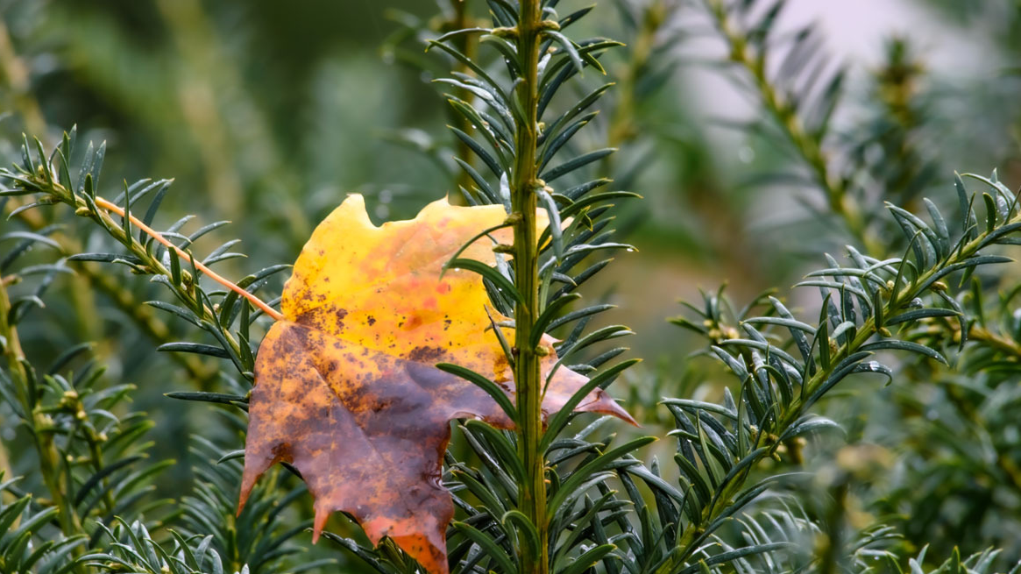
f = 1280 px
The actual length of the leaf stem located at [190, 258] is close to 6.3 cm.
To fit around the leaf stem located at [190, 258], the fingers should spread 0.2 cm.
